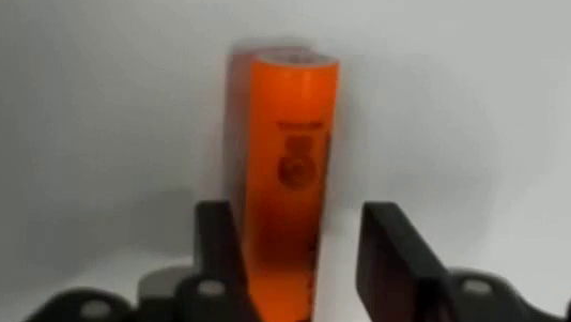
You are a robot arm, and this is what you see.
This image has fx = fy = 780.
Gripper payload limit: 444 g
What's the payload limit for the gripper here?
The gripper's payload limit is 444 g.
What is the depth value of the point at (121, 256)? A rough figure will do.
18 cm
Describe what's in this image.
A blurry wrist-camera view shows an orange cylindrical object with dark printing on a plain pale surface, with two black gripper fingers at the bottom.
I'd like the distance from the camera to the point at (284, 187). A rough figure will do.
16 cm
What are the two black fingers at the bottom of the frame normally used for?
Gripping and picking up objects
What is the Euclidean distance between the point at (284, 187) and the point at (169, 108)? A rough figure will do.
3 cm
Please verify whether the lens is less than 30 cm from the point at (211, 257).
yep
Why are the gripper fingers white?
They aren't white, they're black.
